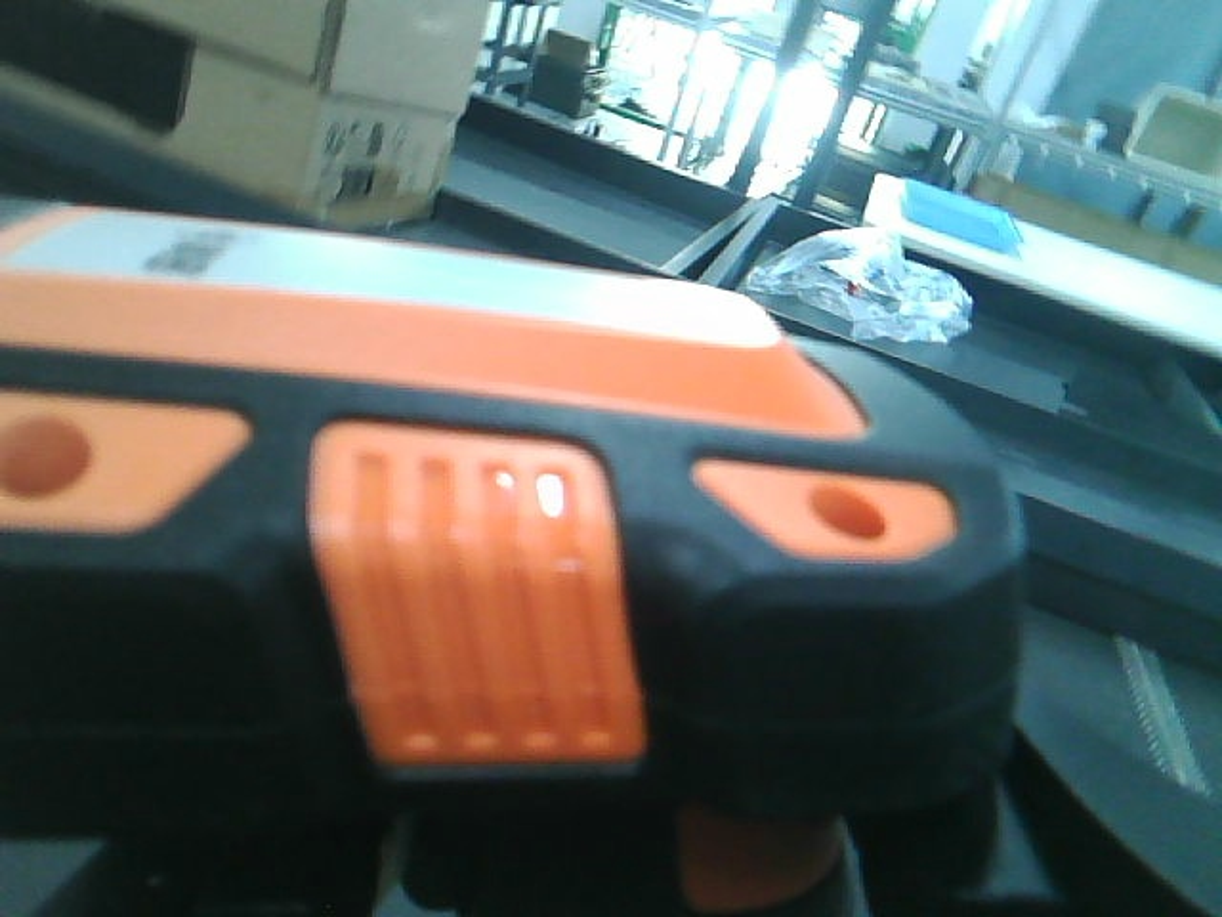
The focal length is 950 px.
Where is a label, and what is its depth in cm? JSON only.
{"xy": [125, 247], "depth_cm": 8.1}
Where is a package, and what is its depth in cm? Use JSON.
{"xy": [854, 276], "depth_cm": 138.9}
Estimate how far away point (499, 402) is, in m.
0.07
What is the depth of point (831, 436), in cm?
6.9
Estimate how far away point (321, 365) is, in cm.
6.6
